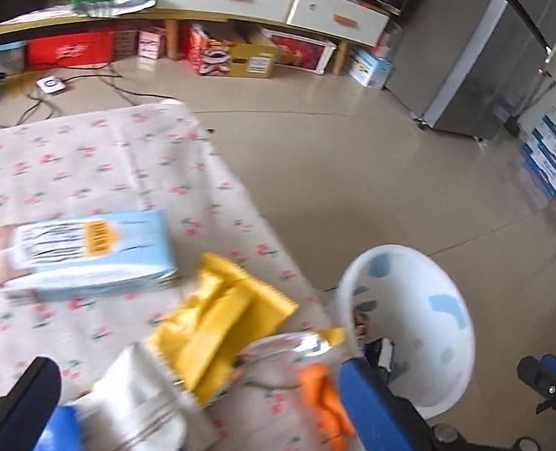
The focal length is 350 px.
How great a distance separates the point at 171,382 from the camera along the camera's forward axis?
17.4 centimetres

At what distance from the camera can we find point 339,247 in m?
0.792

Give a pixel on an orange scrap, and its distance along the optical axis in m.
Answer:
[326, 408], 0.214 m

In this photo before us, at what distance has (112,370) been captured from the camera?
0.537 feet

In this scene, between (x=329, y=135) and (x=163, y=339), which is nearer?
(x=163, y=339)

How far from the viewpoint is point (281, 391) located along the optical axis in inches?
8.73

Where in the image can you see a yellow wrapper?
[219, 323]

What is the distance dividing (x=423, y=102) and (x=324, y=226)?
1.027 m

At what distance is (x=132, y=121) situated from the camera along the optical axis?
328 millimetres

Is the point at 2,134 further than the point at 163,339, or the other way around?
the point at 2,134

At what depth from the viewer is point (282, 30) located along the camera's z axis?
1.208m

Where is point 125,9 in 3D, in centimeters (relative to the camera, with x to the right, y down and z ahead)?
(-38.2, -63.3, 78.3)

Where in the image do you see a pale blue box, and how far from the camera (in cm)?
(94, 255), 19.1 cm

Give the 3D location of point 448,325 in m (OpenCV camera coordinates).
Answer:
(0.216, 0.113, 0.379)

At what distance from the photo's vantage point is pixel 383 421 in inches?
3.11

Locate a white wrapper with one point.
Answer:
(140, 419)

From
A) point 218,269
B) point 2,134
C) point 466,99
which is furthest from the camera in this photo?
point 466,99

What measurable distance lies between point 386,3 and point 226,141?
3.158ft

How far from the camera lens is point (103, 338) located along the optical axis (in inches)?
7.74

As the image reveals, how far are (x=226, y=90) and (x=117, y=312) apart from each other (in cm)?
97.6

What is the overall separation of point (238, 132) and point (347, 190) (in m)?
0.333
